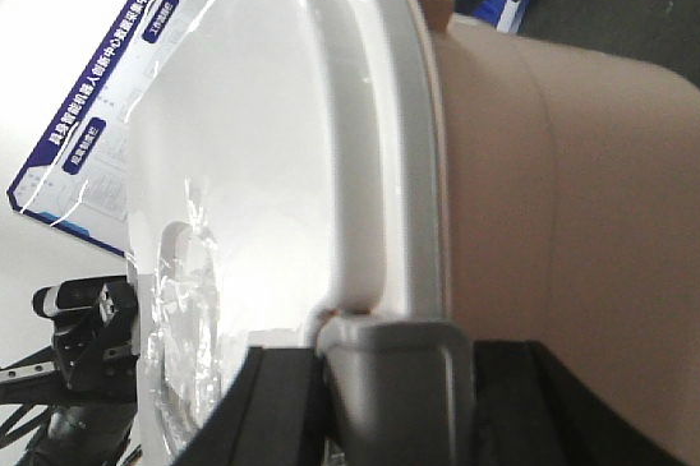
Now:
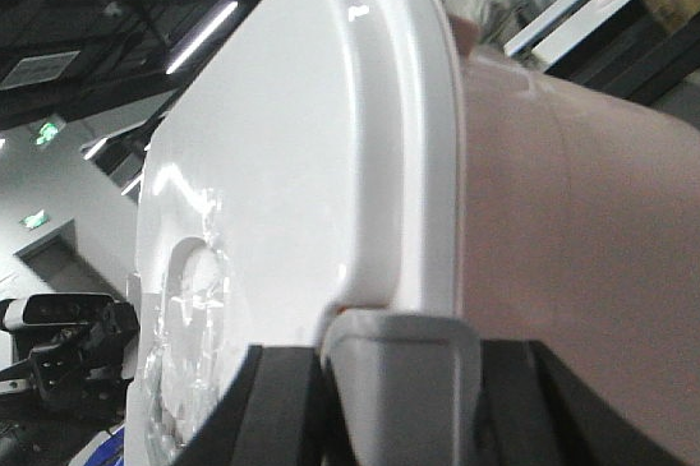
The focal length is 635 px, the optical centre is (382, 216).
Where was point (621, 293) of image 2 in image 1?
[556, 155]
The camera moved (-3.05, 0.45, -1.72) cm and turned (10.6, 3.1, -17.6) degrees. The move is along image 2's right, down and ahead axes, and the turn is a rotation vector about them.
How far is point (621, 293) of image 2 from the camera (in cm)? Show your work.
Same point in image 1: (556, 155)
Lens distortion: small
With the camera's turn undone = (556, 155) rotated by (-10.6, -3.1, 17.6) degrees = (513, 321)
Shift in x = 513 - 621 = -108 px
Pixels from centre = 513 - 382 = 131 px
Depth = (focal length · move right - pixels from centre · move ahead) / shift = (635 · (-3.05) - 131 · (-1.72)) / (-108) = (-1936.75 - (-225.32)) / (-108) = -1711.43 / (-108) = 15.8 cm
